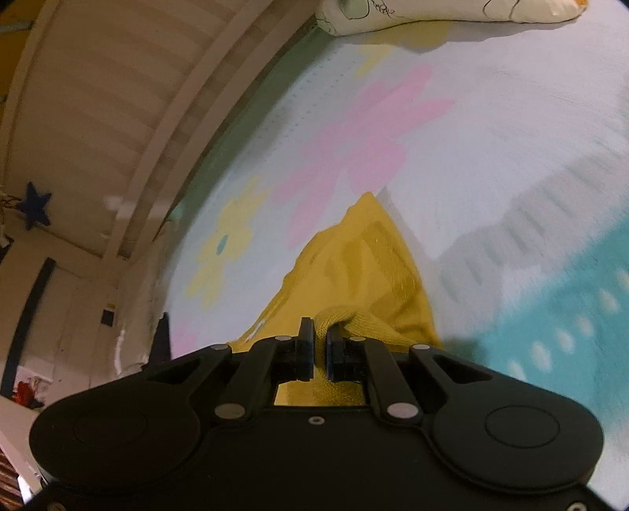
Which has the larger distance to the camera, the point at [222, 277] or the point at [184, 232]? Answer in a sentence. Of the point at [222, 277] and the point at [184, 232], the more distant from the viewpoint is the point at [184, 232].
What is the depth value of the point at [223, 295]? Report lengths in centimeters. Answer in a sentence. Along the camera's viewing axis, the point at [223, 295] is 47.4 cm out.
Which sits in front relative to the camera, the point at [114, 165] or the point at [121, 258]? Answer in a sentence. Of the point at [121, 258] and the point at [114, 165], the one nearer the lens is the point at [114, 165].
